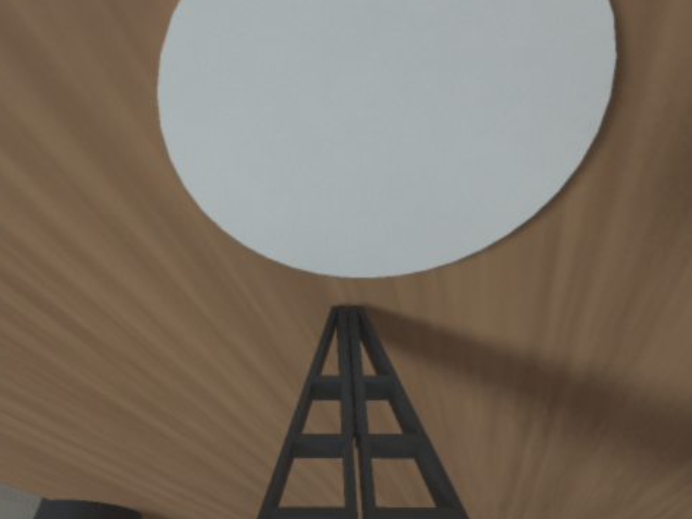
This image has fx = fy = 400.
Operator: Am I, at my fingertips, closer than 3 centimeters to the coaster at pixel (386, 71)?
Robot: No
